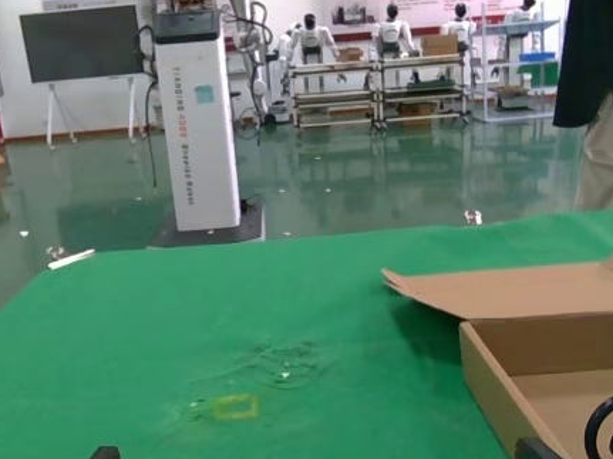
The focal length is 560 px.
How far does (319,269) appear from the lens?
76.1 cm

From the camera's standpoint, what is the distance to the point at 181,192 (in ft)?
8.833

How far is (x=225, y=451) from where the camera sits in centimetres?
43.9

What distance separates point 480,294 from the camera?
0.614 metres

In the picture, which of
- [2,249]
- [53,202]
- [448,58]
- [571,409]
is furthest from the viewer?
[448,58]

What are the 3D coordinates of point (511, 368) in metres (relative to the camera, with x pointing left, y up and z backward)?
(-0.178, -0.121, -0.499)

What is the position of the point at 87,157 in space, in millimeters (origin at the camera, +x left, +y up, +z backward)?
(2335, 773, -5799)

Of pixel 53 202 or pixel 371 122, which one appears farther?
pixel 371 122

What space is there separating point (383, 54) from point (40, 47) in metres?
3.936

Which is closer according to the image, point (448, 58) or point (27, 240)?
point (27, 240)

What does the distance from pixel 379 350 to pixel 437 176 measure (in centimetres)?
385.9

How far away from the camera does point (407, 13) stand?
21.595ft

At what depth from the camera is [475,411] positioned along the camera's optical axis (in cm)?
47.0

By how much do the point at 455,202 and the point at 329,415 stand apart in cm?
340.0

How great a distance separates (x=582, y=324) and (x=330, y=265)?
1.142 feet

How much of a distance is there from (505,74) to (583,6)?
5.036 meters

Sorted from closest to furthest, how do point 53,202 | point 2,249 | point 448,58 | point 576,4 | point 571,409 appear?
point 571,409 < point 576,4 < point 2,249 < point 53,202 < point 448,58

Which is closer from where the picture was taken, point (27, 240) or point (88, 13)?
point (27, 240)

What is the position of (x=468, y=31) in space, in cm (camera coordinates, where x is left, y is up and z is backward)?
(-176.6, 216.2, -614.1)

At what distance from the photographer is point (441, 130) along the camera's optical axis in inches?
224.98

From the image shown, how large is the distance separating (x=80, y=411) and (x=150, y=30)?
2284 millimetres

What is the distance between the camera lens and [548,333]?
1.623 feet

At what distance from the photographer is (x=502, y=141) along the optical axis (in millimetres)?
5222
